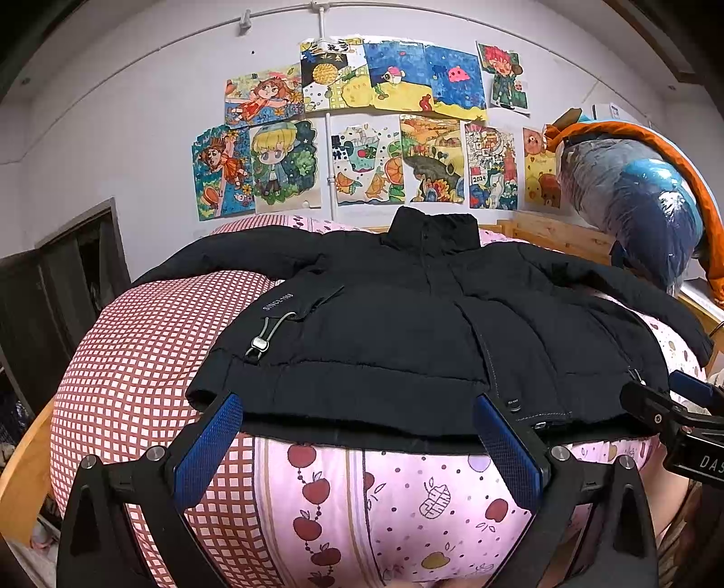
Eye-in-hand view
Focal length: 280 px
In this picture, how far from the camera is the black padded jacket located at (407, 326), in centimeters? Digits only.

27.2

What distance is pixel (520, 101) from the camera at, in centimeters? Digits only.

81.3

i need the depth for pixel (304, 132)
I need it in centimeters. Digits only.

86.5

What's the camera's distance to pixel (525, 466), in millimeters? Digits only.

63

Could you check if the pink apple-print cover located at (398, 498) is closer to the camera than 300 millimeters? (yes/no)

Yes

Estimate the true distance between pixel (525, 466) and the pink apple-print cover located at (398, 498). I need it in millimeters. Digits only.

141

